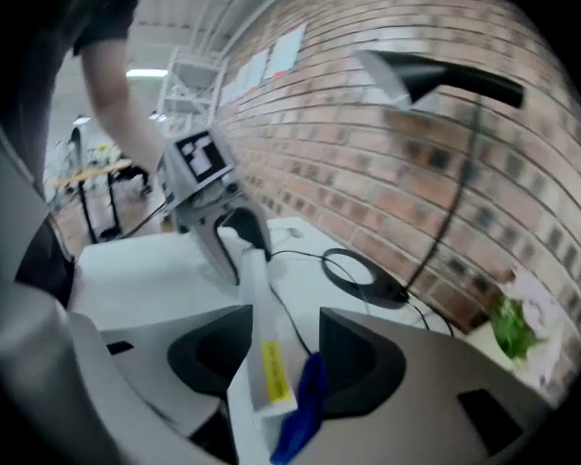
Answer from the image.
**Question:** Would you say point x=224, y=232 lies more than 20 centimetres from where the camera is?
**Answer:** Yes

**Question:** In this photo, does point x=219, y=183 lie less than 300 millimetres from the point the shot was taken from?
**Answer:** Yes

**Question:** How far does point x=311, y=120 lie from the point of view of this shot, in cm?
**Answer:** About 41.5 centimetres

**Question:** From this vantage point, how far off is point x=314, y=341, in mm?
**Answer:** About 161 millimetres

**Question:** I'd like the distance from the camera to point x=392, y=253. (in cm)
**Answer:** About 30.6 centimetres

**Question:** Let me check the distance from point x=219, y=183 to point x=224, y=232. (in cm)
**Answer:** About 18.9 centimetres

